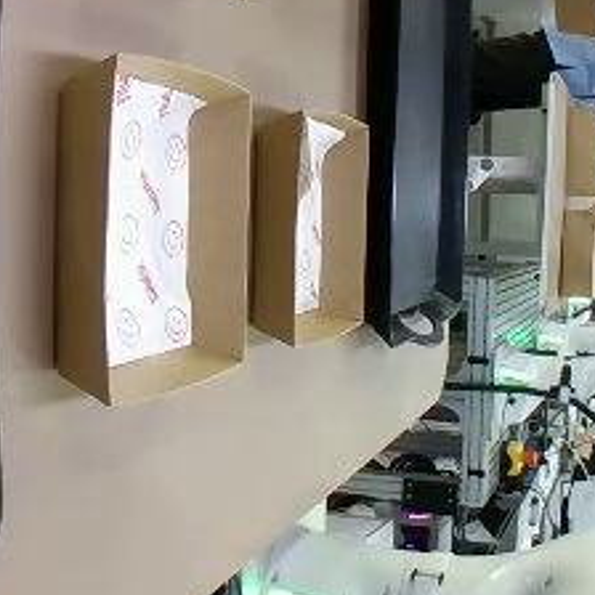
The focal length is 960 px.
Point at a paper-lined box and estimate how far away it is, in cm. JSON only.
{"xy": [306, 150], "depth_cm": 58.9}
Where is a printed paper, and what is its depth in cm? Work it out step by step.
Position in the image: (147, 306)
Endpoints: (143, 356), (159, 85)
Span in pixels = sqrt((159 - 143)^2 + (356 - 85)^2) = 271 px
True span ≈ 13.0 cm
Distance from the camera = focal length * true span / span in pixels = 960 * 13.0 / 271 = 46.1 cm
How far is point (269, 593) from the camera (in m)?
0.994
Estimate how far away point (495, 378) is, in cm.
274.7
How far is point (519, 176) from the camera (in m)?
2.761
